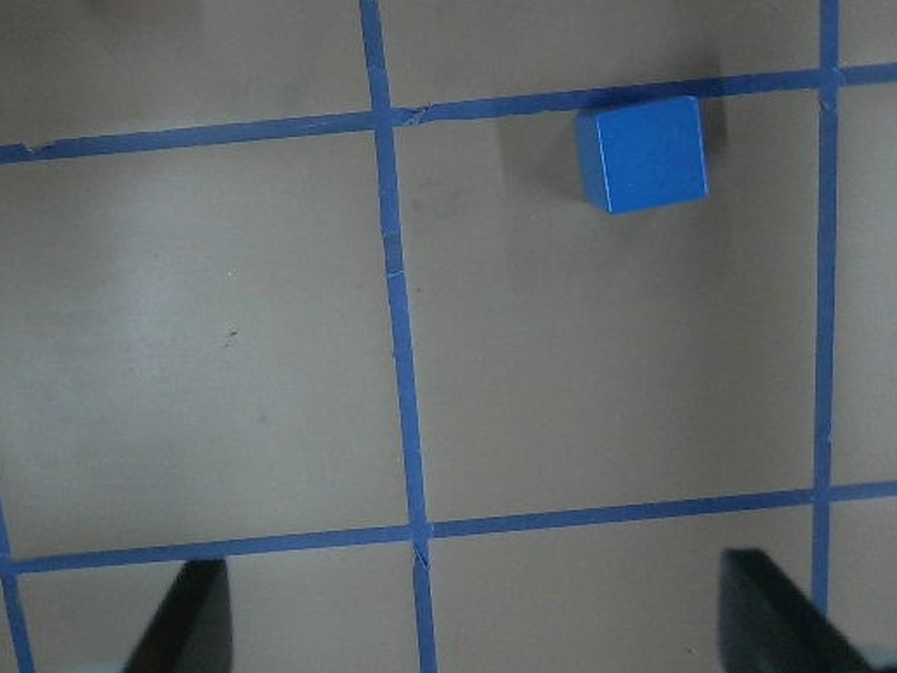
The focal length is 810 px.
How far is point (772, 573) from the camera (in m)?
0.13
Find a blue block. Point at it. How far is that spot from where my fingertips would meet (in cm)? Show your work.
Where the fingertips would meet: at (468, 571), depth ≈ 16.0 cm
Blue block: at (642, 150), depth ≈ 38.3 cm
Ahead = object depth - fingertip depth = 38.3 - 16.0 = 22.3 cm
Right of the fingertips ≈ 9.9 cm
Down from the fingertips ≈ -12.0 cm
Total distance = √(ahead² + right² + down²) = √(22.3² + 9.9² + (-12.0)²) = 27.2 cm
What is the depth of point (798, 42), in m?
0.42
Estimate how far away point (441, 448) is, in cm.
46.6
